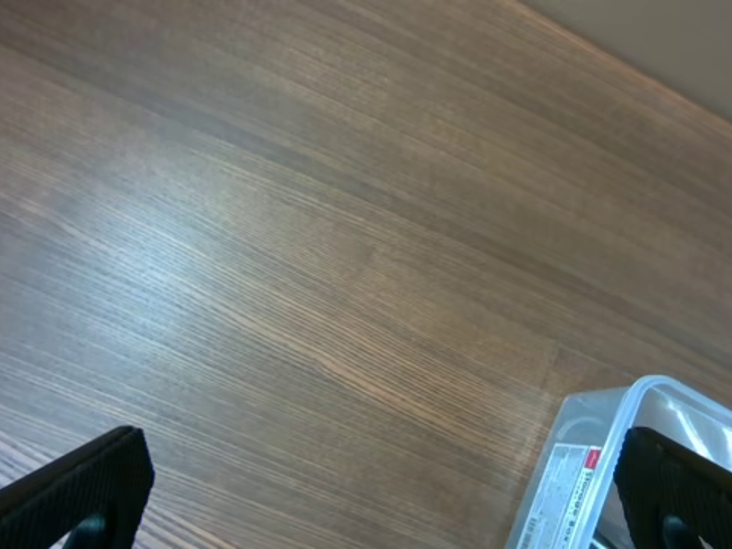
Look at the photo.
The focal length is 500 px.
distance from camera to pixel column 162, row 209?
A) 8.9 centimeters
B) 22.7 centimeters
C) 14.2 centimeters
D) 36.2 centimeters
D)
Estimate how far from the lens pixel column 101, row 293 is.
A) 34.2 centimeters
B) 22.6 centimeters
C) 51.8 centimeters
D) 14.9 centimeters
A)
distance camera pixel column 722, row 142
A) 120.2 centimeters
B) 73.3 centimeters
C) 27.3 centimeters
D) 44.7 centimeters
D)
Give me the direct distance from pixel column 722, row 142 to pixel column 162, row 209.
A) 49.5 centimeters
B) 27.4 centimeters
A)
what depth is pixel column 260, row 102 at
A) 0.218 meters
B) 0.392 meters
B)
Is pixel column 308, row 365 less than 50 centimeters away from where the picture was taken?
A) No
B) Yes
B)
